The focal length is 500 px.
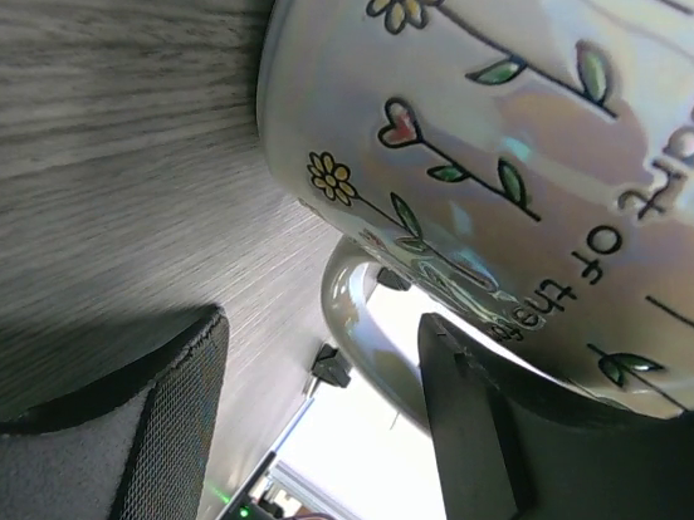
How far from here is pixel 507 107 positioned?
0.066m

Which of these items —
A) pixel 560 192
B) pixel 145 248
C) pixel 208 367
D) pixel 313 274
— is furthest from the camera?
pixel 313 274

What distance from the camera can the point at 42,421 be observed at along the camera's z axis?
64 millimetres

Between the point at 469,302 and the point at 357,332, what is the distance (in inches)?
2.29

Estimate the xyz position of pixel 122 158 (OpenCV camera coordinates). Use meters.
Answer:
(-0.032, -0.014, 0.068)

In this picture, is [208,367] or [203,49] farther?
[208,367]

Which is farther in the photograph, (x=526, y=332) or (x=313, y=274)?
(x=313, y=274)

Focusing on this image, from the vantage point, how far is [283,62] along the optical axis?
0.080m

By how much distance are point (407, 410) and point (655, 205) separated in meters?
0.093

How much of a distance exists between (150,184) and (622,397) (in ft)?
0.278

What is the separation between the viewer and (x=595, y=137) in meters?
0.062

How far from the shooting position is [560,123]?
0.063 metres

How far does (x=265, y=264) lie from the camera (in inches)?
6.35

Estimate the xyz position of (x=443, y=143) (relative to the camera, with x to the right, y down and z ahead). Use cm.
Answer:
(1.4, -1.7, 7.2)

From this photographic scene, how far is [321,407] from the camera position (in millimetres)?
938

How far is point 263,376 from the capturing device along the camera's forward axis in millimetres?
281
